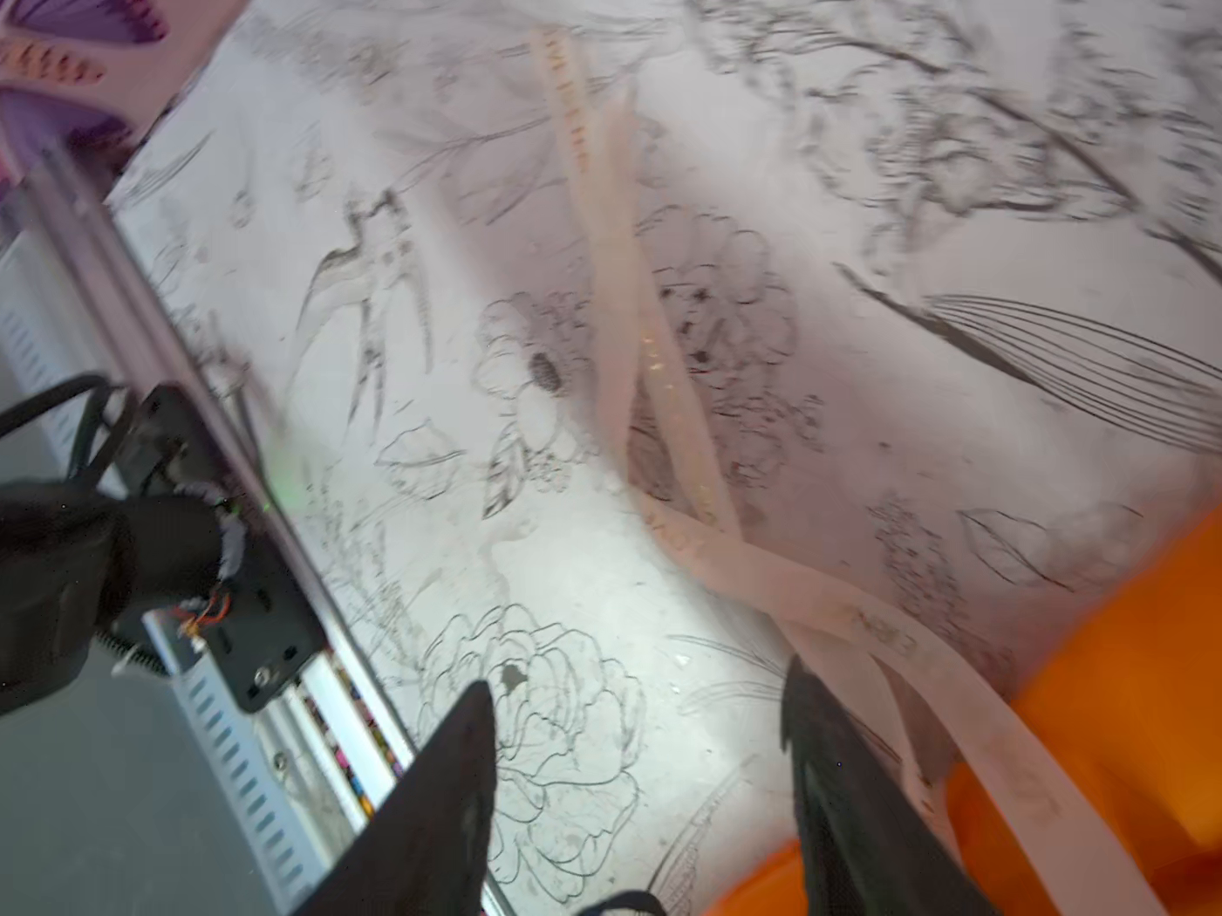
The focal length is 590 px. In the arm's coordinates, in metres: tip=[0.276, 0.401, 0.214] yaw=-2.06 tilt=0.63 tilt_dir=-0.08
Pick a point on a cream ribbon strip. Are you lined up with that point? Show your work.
Cream ribbon strip: at (1082, 863)
Where the gripper would land, going straight down: (750, 535)
Error right in the picture ~ 0.104 m
Error up in the picture ~ -0.078 m
Picture right, in the arm's axes = (cos(yaw), sin(yaw)) = (cos(-2.06), sin(-2.06)) = (-0.470, -0.883)
Picture up, in the arm's axes = (-sin(yaw), cos(yaw)) = (0.883, -0.470)
Move = error right * picture right + error up * picture up = 0.104 * (-0.470, -0.883) + (-0.078) * (0.883, -0.470) = (-0.118, -0.055) m
New position = tip + move = (0.276, 0.401) + (-0.118, -0.055) = (0.158, 0.346) m
Distance to move = sqrt((-0.118)**2 + (-0.055)**2) = 0.130 m
Lined up (within 0.02 m)? 0.130 >= 0.02, so no
